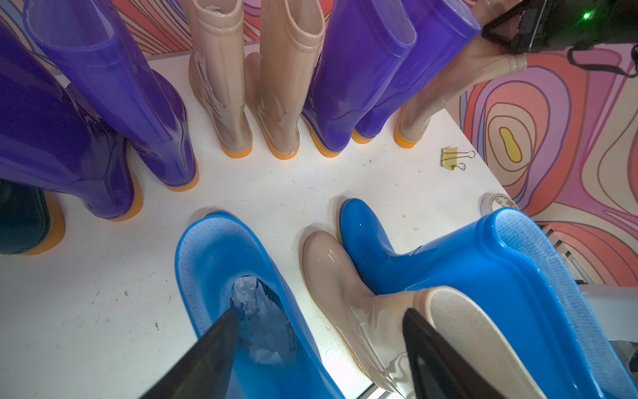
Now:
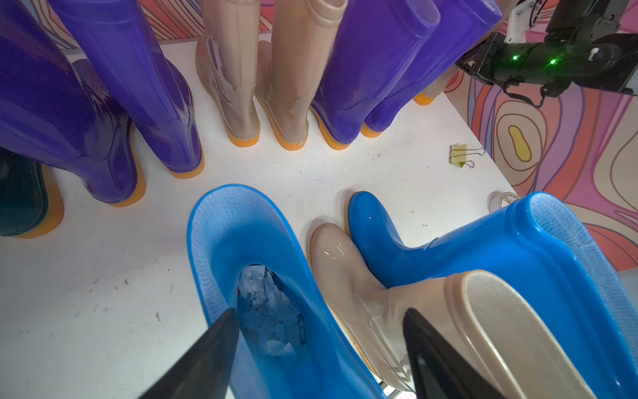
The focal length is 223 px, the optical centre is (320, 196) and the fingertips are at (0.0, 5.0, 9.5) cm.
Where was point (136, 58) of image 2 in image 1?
[126, 93]
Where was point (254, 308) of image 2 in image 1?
[246, 318]
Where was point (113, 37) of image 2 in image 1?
[103, 77]
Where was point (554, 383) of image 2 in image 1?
[514, 388]
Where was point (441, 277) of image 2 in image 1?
[413, 290]
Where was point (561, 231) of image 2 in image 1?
[529, 243]
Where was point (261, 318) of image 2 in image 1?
[252, 327]
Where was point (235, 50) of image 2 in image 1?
[222, 75]
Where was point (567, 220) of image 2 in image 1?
[534, 234]
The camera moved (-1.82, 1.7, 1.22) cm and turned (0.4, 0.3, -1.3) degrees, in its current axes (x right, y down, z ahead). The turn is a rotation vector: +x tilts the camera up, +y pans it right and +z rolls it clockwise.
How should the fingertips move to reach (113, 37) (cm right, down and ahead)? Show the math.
In image 1: (103, 77)
Lens distortion: small
Without the rotation = (103, 77) rotated by (-0.4, -0.3, 1.3) degrees = (104, 73)
Parallax in y = 73 - 37 = 36 px
Pixels from centre = 73 - 196 = -123 px
Depth = (focal length * move down - pixels from centre * move ahead) / parallax = (223 * 1.7 - (-123) * 1.22) / 36 = (379.1 - (-150.06)) / 36 = 529.16 / 36 = 14.7 cm
Right of the camera ~ -13.7 cm
Down from the camera ~ -9.8 cm
From the fingertips = (right, down, depth) - fingertips = (-13.7, -9.8, 14.7) - (0.0, 5.0, 9.5) = (-13.7, -14.8, 5.2) cm
Is that point where the fingertips would close? no
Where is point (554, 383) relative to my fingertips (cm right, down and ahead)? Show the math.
In image 1: (514, 388)
Lens distortion: small
Without the rotation = (514, 388) rotated by (-0.4, -0.3, 1.3) degrees = (509, 394)
Parallax in x = 509 - 554 = -45 px
Pixels from centre = 509 - 320 = 189 px
Depth = (focal length * move right - pixels from centre * move ahead) / parallax = (223 * (-1.82) - 189 * 1.22) / (-45) = (-405.86 - 230.58) / (-45) = -636.44 / (-45) = 14.1 cm
Right of the camera ~ 14.9 cm
Down from the camera ~ 11.1 cm
From the fingertips = (right, down, depth) - fingertips = (14.9, 11.1, 14.1) - (0.0, 5.0, 9.5) = (14.9, 6.1, 4.6) cm
Is that point where the fingertips would close? no
